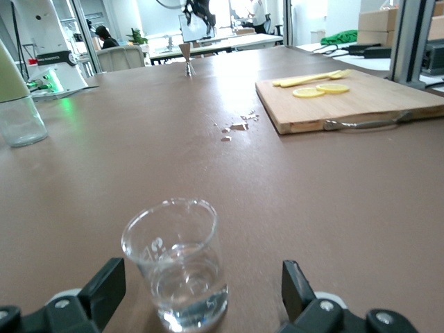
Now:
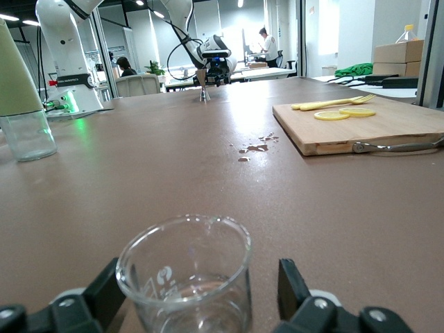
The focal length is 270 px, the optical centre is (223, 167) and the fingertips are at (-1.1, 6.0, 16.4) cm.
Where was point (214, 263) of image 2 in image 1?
[193, 233]
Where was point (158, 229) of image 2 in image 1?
[148, 212]
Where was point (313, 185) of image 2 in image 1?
[285, 163]
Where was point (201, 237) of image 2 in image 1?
[183, 215]
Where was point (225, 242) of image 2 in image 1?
[200, 218]
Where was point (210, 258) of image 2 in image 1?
[190, 230]
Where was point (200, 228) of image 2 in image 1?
[182, 209]
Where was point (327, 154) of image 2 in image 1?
[300, 132]
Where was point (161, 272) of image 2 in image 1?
[155, 242]
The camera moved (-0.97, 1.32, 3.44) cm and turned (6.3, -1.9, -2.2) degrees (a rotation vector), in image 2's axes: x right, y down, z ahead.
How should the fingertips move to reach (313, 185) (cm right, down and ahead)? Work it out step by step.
Match in image 1: (285, 163)
Lens distortion: small
With the camera's turn undone = (285, 163) rotated by (-6.3, 1.9, 2.2) degrees = (294, 195)
Disparity in x = 294 - 313 = -19 px
Pixels from centre = 294 - 223 = 71 px
Depth = (focal length * move right - pixels from centre * move ahead) / disparity = (270 * (-0.97) - 71 * 3.44) / (-19) = (-261.9 - 244.24) / (-19) = -506.14 / (-19) = 26.6 cm
Right of the camera = (x - centre x) * depth / focal length = (313 - 223) * 26.6 / 270 = 8.9 cm
Down from the camera = (y - centre y) * depth / focal length = (185 - 167) * 26.6 / 270 = 1.8 cm
Offset = (right, down, depth) - fingertips = (8.9, 1.8, 26.6) - (-1.1, 6.0, 16.4) = (10.0, -4.2, 10.2) cm
Would closing now pinch that exact spot? no
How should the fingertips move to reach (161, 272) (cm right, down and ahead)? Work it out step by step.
Match in image 1: (155, 242)
Lens distortion: small
With the camera's turn undone = (155, 242) rotated by (-6.3, 1.9, 2.2) degrees = (159, 272)
Disparity in x = 159 - 161 = -2 px, too small to triangulate
Depth by eye: about 15.9 cm
Right of the camera = (x - centre x) * depth / focal length = (161 - 223) * 15.9 / 270 = -3.7 cm
Down from the camera = (y - centre y) * depth / focal length = (272 - 167) * 15.9 / 270 = 6.2 cm
Offset = (right, down, depth) - fingertips = (-3.7, 6.2, 15.9) - (-1.1, 6.0, 16.4) = (-2.6, 0.2, -0.5) cm
Would closing now pinch that exact spot? maybe
